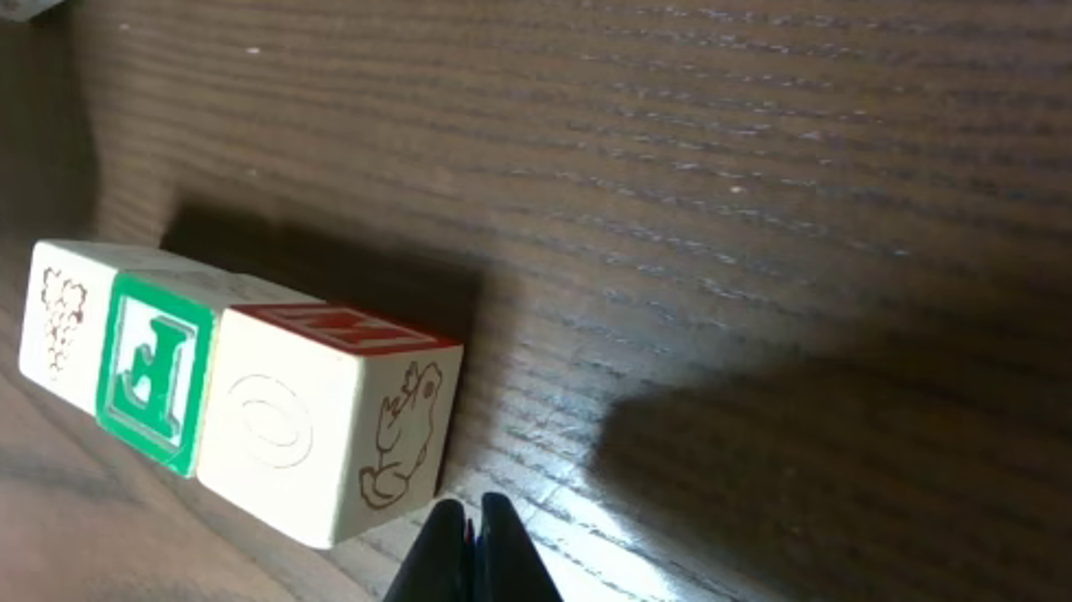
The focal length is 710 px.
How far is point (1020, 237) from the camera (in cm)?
8.3
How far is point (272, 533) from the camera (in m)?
0.150
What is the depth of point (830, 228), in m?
0.094
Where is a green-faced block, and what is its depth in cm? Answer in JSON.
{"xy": [152, 379], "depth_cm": 12.3}
